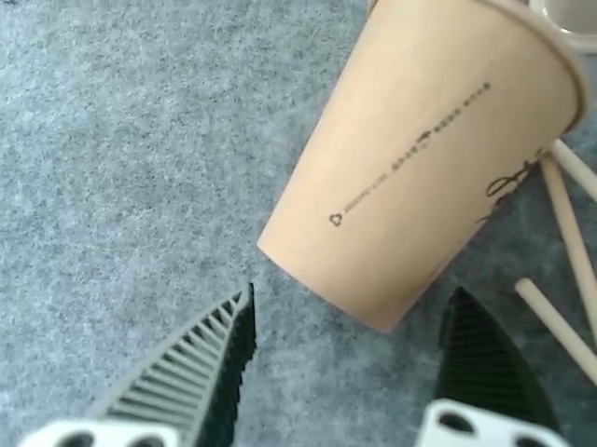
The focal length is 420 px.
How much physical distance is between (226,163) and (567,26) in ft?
0.469

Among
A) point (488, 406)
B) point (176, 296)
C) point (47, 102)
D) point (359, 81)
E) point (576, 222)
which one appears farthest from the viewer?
point (47, 102)

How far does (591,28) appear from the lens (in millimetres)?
153

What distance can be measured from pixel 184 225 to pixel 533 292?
13.5 centimetres

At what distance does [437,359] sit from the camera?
0.146 metres

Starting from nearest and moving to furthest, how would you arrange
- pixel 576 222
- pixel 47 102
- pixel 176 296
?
pixel 576 222 → pixel 176 296 → pixel 47 102

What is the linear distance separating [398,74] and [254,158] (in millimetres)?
90

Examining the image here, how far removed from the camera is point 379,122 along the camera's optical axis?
0.348ft

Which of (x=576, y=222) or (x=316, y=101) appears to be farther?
(x=316, y=101)

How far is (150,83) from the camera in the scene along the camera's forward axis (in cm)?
20.4

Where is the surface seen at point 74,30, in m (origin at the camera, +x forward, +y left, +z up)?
(0.225, 0.119, 0.104)

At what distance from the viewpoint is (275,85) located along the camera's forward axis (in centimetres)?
18.8

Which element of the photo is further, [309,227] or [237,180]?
[237,180]

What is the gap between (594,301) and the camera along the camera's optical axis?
0.451 feet

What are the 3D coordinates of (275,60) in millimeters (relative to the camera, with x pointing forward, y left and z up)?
(191, 10, 75)

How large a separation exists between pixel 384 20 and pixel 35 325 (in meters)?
0.186

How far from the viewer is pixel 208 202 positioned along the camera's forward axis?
0.181 m

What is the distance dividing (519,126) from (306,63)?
10.9 cm

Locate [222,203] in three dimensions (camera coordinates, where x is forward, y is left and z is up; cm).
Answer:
(18.0, 3.2, 0.9)

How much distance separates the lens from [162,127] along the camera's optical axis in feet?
0.645

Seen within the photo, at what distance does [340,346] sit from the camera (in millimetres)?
154

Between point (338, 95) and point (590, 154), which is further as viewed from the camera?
point (590, 154)

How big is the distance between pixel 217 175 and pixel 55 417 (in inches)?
4.77
